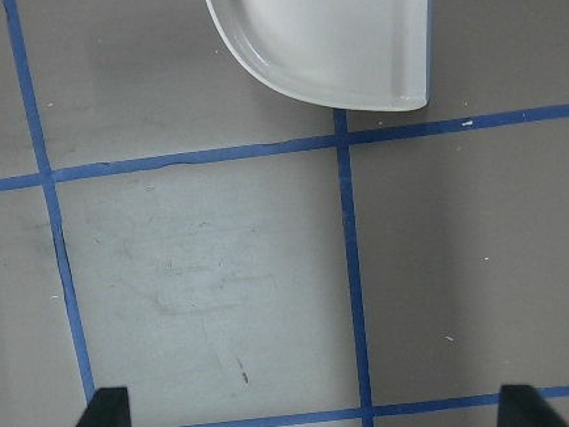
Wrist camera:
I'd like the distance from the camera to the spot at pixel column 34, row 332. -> 20.3 in.
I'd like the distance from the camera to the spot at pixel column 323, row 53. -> 18.4 in.
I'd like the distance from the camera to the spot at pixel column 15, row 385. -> 20.6 in.
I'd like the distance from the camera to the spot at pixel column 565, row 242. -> 19.6 in.
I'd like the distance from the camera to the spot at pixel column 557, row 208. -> 19.4 in.
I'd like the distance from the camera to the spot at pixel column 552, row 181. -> 19.3 in.
